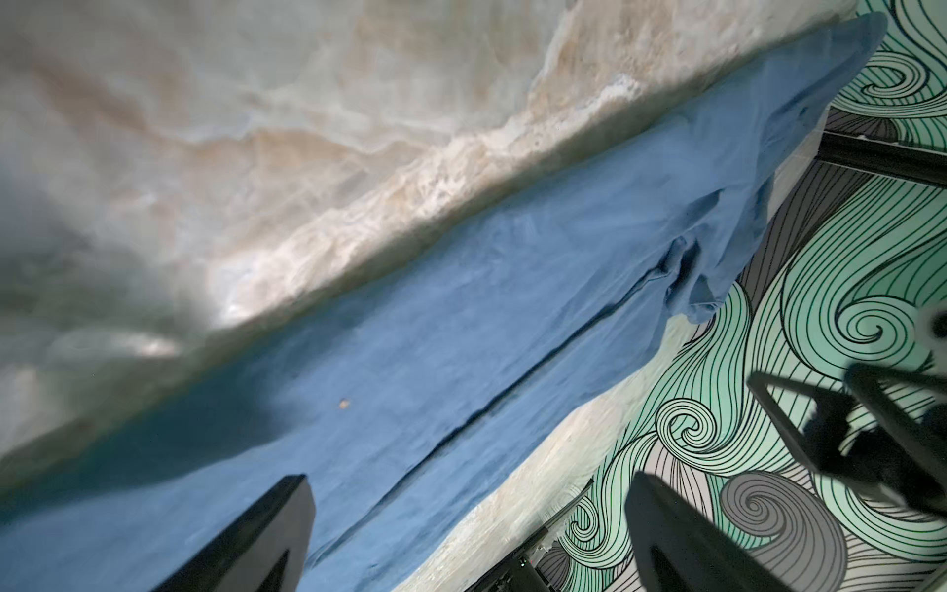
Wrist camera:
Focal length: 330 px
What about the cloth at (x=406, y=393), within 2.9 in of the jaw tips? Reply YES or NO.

YES

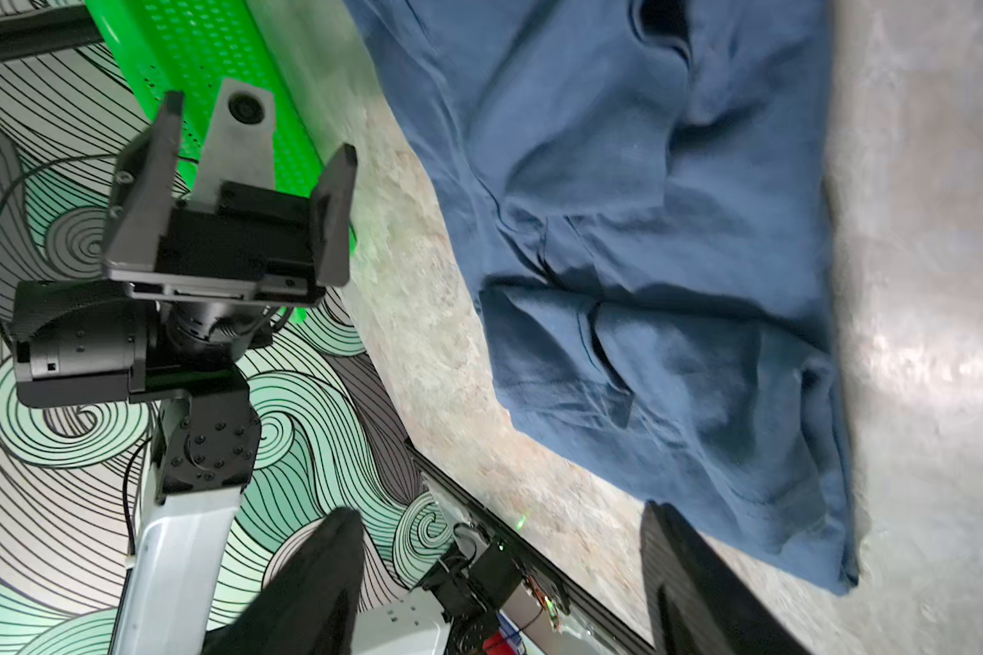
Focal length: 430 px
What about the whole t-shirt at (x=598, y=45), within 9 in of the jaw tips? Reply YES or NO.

YES

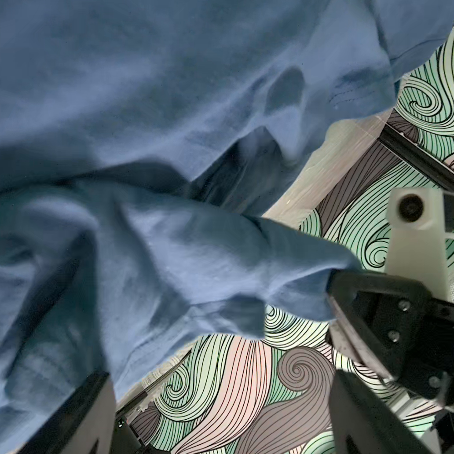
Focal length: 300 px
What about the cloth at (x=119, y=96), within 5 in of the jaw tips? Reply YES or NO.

YES

